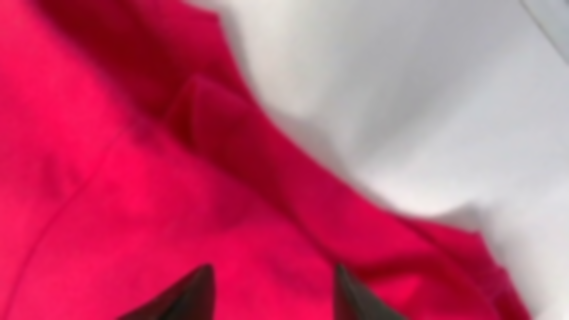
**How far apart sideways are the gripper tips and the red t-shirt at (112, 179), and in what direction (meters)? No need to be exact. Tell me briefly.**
Roughly 0.06 metres left for the red t-shirt at (112, 179).

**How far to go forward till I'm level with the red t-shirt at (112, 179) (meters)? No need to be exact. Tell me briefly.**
Approx. 0.04 metres.

